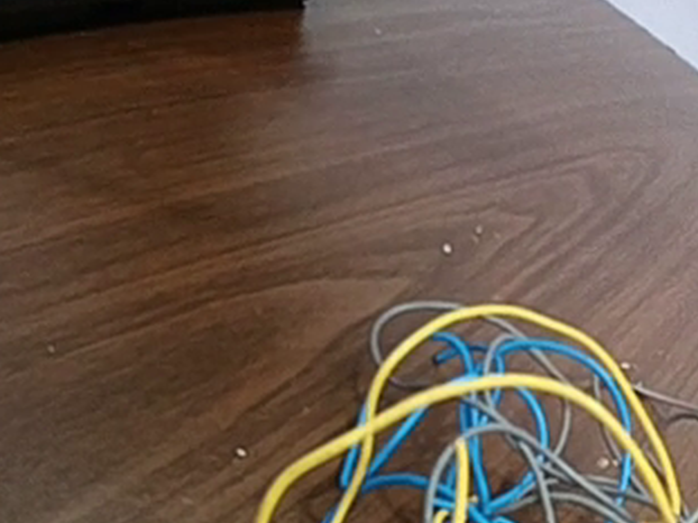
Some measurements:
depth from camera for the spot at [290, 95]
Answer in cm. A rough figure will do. 30 cm
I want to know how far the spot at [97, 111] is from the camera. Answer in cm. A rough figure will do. 25 cm
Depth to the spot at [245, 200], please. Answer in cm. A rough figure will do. 24 cm
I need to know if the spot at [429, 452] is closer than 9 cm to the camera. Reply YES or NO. NO
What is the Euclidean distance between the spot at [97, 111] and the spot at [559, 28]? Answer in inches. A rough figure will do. 15 in
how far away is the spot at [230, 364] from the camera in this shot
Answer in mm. 190 mm
